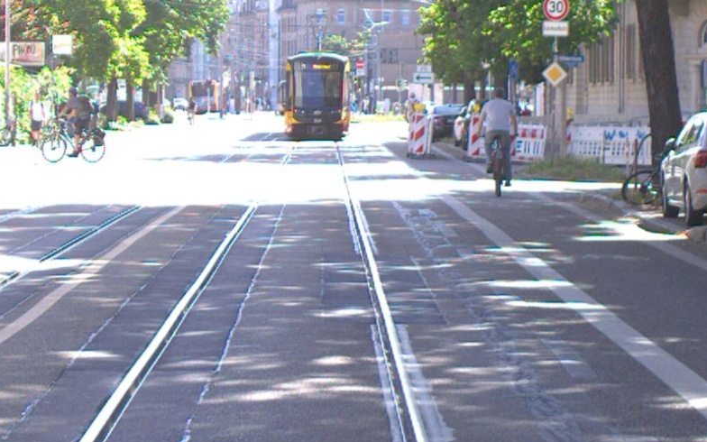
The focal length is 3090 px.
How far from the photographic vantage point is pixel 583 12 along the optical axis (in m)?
68.1

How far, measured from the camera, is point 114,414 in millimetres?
15296

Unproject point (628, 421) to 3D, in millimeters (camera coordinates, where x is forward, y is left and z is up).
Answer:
(15230, -1344, -974)

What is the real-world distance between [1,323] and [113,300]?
215cm

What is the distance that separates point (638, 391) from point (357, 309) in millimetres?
6061

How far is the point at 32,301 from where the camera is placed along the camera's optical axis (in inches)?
922

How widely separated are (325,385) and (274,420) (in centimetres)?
191

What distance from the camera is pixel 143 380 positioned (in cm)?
1702

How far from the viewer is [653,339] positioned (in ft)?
67.0

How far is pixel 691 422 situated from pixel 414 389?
1942 mm

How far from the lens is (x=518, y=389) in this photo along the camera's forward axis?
16.7 m

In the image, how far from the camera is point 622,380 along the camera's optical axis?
56.9 feet

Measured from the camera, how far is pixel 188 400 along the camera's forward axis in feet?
52.2

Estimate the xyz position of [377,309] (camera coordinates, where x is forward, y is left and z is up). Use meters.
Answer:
(22.75, -0.17, -0.65)

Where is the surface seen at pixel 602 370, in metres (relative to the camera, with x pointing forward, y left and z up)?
(18.05, -1.44, -0.86)

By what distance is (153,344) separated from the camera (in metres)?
19.5
